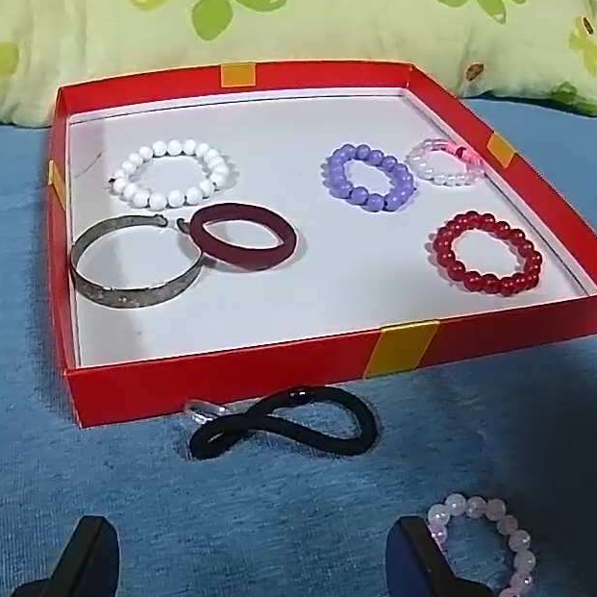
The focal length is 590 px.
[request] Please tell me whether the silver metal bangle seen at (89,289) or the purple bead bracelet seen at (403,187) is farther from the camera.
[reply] the purple bead bracelet
